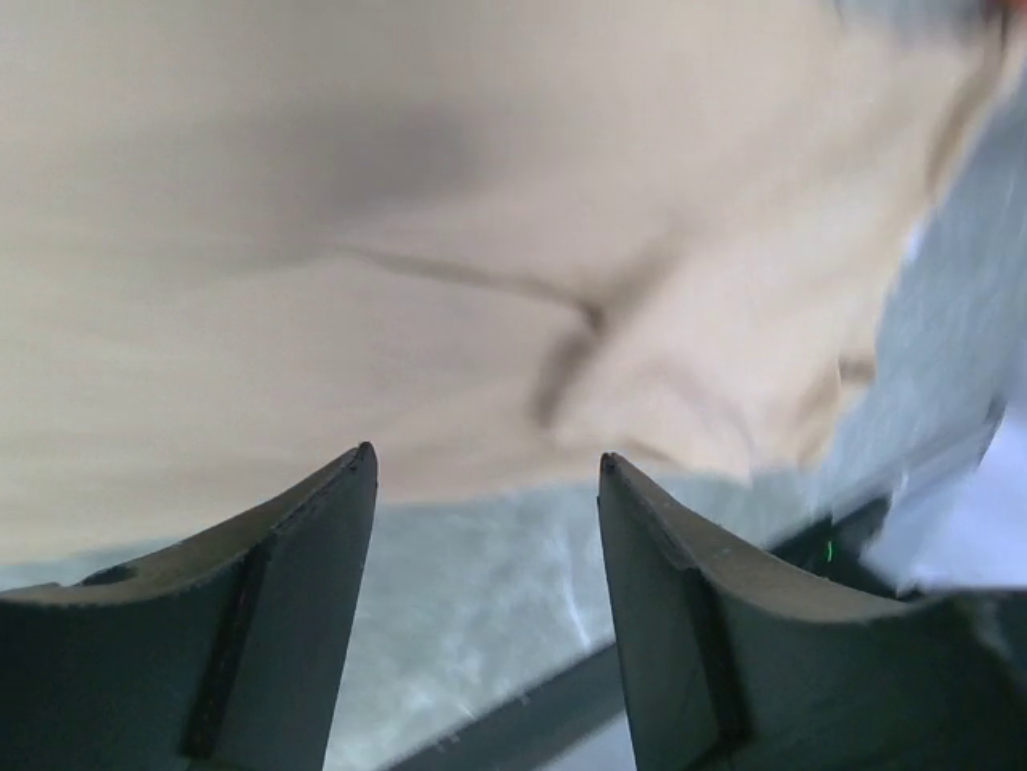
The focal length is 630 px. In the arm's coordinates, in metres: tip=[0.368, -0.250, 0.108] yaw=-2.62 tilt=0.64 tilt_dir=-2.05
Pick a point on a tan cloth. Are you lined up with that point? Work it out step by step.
Tan cloth: at (501, 241)
Where the gripper would land if lowered straight down: (356, 321)
Offset right in the picture ≈ 0.056 m
Offset up in the picture ≈ 0.019 m
Picture right, in the arm's axes = (cos(yaw), sin(yaw)) = (cos(-2.62), sin(-2.62)) = (-0.867, -0.498)
Picture up, in the arm's axes = (-sin(yaw), cos(yaw)) = (0.498, -0.867)
Move = offset right × picture right + offset up × picture up = 0.056 × (-0.867, -0.498) + 0.019 × (0.498, -0.867) = (-0.039, -0.044) m
New position = tip + move = (0.368, -0.250) + (-0.039, -0.044) = (0.329, -0.294) m
Distance to move = √((-0.039)² + (-0.044)²) = 0.059 m
Lined up (within 0.02 m)? 0.059 ≥ 0.02, so no
